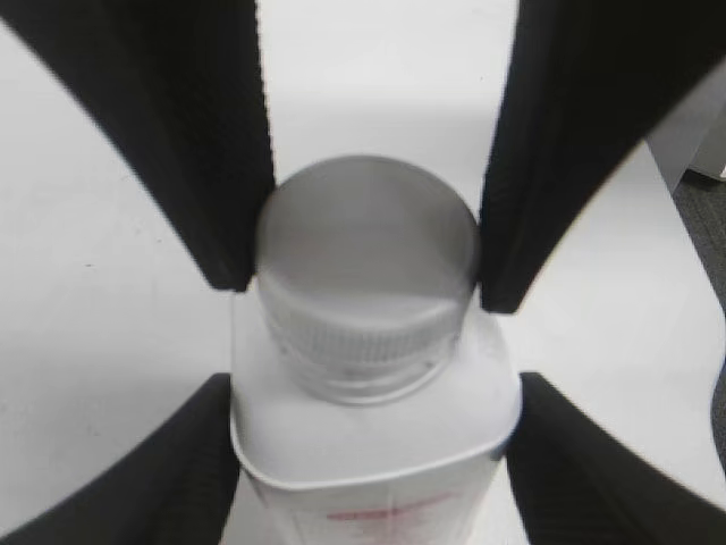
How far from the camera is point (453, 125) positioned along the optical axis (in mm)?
266

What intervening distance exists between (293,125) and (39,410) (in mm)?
159

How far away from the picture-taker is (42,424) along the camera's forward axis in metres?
0.175

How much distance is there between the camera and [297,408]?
0.321 feet

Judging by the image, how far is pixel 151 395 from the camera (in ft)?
0.594

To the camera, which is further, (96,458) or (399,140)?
(399,140)

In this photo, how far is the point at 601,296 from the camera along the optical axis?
20.1cm

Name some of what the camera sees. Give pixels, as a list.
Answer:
- cap (365,261)

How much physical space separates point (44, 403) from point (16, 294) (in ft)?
0.164

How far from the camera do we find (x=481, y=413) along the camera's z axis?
9.9cm

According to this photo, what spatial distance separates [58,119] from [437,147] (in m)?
0.183

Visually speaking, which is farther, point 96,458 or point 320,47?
point 320,47

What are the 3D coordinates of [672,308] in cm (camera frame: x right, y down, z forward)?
(10.8, 1.9, 19.8)

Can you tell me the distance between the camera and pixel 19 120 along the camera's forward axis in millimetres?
272

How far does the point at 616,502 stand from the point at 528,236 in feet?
0.121

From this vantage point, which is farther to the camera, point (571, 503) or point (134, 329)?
point (134, 329)

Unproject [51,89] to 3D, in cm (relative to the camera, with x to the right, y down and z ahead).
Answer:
(-16.0, -8.5, 28.9)

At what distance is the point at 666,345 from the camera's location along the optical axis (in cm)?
18.9
